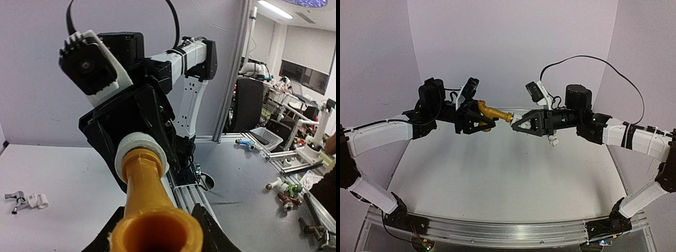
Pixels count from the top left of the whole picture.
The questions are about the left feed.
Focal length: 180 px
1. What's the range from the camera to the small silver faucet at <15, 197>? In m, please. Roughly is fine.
0.38
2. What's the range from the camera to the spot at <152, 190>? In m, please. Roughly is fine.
0.08
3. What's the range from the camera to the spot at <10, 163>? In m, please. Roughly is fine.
0.51
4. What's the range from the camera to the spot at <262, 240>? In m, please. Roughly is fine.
0.39
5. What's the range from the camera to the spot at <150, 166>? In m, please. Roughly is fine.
0.11
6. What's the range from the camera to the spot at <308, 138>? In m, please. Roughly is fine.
0.77
